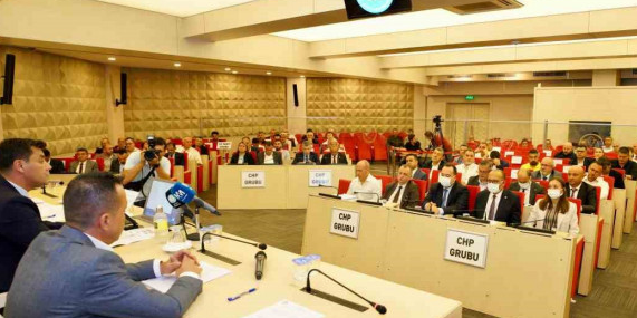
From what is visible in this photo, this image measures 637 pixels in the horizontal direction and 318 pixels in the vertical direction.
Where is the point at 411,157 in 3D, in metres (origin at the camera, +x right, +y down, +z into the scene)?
(1.34, -0.01, 6.14)

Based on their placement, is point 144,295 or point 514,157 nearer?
point 144,295

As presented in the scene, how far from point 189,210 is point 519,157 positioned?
8061mm

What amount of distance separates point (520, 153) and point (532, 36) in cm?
348

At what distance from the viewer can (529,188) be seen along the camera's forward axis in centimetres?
536

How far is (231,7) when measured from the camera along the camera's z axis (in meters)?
7.57

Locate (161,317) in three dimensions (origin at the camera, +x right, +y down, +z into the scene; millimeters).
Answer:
(-639, 659, 1893)

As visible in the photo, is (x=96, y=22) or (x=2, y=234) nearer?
(x=2, y=234)

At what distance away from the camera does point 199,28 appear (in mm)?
8319

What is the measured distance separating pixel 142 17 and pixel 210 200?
143 inches

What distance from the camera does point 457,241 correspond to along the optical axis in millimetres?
3993

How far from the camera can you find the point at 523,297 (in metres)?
3.61

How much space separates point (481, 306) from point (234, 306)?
2660 millimetres

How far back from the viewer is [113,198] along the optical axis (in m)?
2.00

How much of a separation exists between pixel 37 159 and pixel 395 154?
10678 mm

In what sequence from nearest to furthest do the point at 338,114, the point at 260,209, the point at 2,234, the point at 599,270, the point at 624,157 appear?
the point at 2,234, the point at 599,270, the point at 624,157, the point at 260,209, the point at 338,114

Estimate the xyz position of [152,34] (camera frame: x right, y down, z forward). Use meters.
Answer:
(-2.88, -2.20, 8.33)

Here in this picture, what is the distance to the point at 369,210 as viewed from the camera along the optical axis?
4774 millimetres

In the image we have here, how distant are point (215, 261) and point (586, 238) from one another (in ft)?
12.2

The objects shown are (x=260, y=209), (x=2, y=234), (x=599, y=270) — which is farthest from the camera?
(x=260, y=209)

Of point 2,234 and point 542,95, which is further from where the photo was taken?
point 542,95

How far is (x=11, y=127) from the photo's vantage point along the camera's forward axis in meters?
8.76

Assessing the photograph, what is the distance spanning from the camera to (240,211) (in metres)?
8.41
